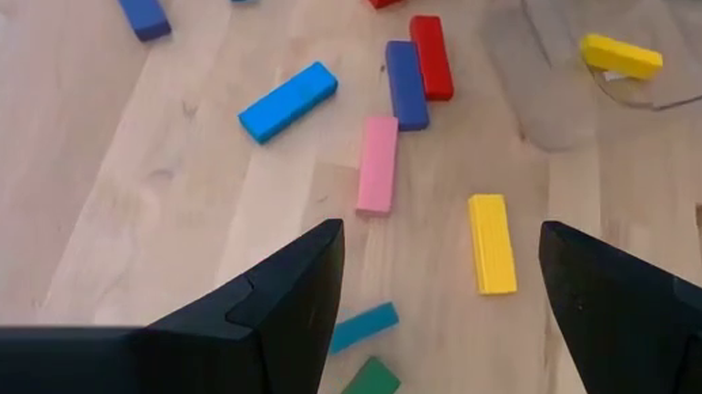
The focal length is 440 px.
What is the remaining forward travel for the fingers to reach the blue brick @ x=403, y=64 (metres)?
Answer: 0.268m
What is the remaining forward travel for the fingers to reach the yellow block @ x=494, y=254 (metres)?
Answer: 0.181m
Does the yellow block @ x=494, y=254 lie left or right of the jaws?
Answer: right
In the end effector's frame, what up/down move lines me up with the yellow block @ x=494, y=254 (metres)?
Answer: down: 0.110m
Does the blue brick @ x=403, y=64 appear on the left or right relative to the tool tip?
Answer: left
